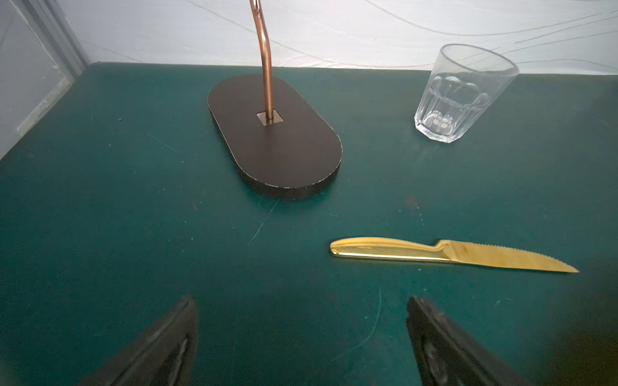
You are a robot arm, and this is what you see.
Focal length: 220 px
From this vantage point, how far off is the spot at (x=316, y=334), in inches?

5.8 in

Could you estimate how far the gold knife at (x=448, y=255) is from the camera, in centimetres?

18.8 cm

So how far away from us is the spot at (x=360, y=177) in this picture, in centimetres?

23.9 cm

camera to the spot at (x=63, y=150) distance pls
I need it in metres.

0.230 m

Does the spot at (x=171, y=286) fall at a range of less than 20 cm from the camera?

yes

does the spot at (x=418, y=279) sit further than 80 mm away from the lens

yes

